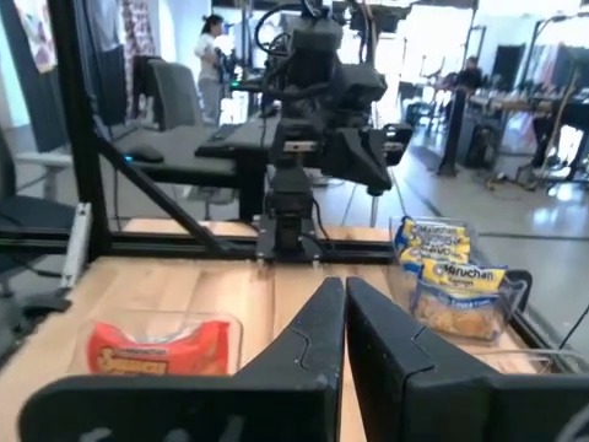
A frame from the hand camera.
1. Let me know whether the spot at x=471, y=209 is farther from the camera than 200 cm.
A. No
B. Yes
B. Yes
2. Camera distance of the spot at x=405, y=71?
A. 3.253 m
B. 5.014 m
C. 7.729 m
B. 5.014 m
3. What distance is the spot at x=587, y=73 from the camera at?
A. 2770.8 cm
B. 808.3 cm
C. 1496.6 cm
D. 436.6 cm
D. 436.6 cm
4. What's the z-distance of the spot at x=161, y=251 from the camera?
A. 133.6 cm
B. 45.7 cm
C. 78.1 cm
C. 78.1 cm
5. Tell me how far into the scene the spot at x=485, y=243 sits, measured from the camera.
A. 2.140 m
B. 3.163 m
B. 3.163 m
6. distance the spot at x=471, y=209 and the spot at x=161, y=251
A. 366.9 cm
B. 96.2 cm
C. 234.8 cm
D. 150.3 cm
A. 366.9 cm
